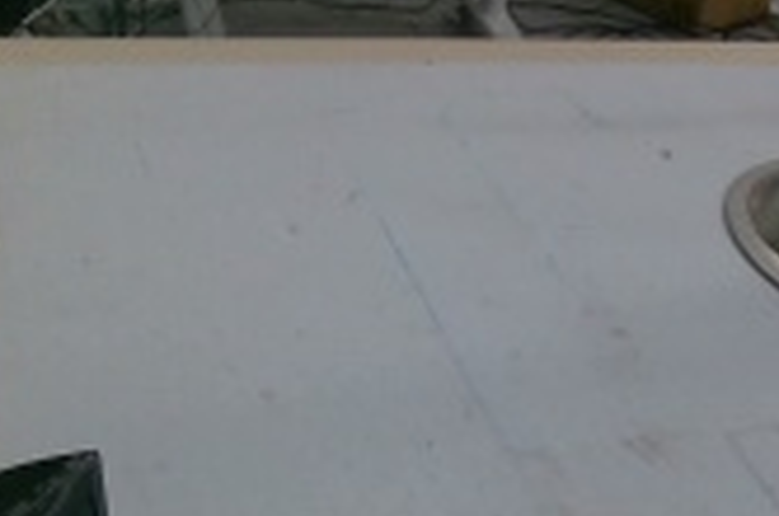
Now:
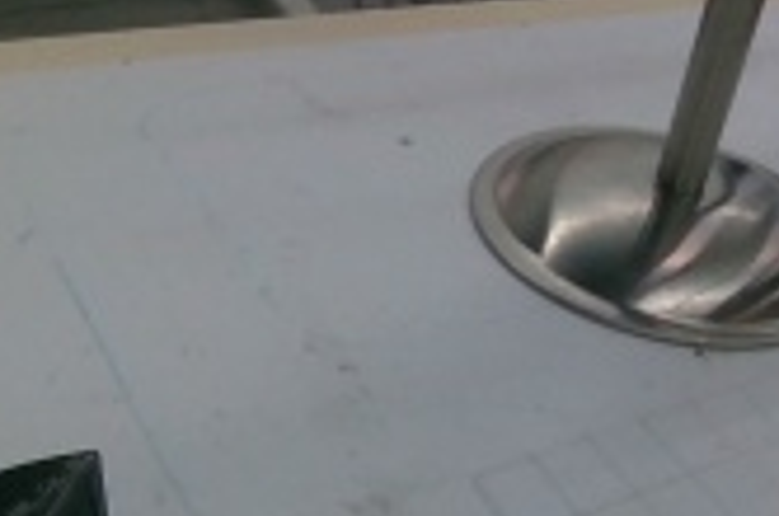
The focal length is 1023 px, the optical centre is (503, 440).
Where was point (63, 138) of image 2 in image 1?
[380, 121]
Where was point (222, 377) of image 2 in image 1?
[517, 326]
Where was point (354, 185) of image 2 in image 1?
[623, 185]
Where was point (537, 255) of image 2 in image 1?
out of view
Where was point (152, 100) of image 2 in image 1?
[452, 98]
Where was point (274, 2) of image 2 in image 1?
[488, 35]
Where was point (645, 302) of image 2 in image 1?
out of view
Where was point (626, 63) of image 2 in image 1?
out of view
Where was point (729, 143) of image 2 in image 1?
out of view
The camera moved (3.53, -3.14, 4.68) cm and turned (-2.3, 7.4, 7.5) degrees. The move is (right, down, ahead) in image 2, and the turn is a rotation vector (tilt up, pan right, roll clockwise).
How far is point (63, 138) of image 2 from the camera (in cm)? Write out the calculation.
In image 1: (380, 121)
Lens distortion: small
Corrected for the turn = (380, 121) rotated by (2.3, -7.4, -7.5) degrees = (195, 95)
Disparity in x = 195 - 63 = 132 px
Pixels from centre = 195 - 503 = -308 px
Depth = (focal length · move right - pixels from centre · move ahead) / disparity = (1023 · 3.53 - (-308) · 4.68) / 132 = (3611.19 - (-1441.44)) / 132 = 5052.63 / 132 = 38.3 cm
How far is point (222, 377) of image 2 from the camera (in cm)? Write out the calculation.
In image 1: (517, 326)
Lens distortion: small
Corrected for the turn = (517, 326) rotated by (2.3, -7.4, -7.5) degrees = (366, 291)
Disparity in x = 366 - 222 = 144 px
Pixels from centre = 366 - 503 = -137 px
Depth = (focal length · move right - pixels from centre · move ahead) / disparity = (1023 · 3.53 - (-137) · 4.68) / 144 = (3611.19 - (-641.16)) / 144 = 4252.35 / 144 = 29.5 cm
